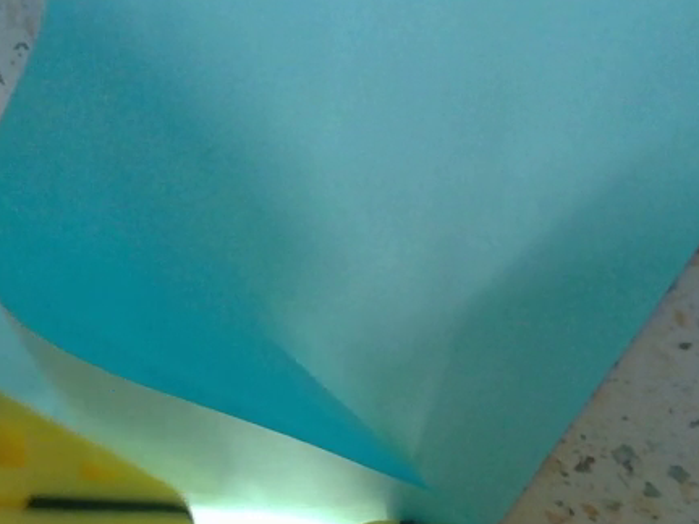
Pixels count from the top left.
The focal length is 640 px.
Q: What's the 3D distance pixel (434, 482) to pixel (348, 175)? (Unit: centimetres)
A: 4.3 centimetres
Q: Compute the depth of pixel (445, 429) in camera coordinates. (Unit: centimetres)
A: 8.1 centimetres
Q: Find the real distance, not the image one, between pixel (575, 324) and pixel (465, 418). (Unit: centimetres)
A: 1.9 centimetres
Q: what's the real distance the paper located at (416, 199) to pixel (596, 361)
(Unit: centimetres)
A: 2.8 centimetres
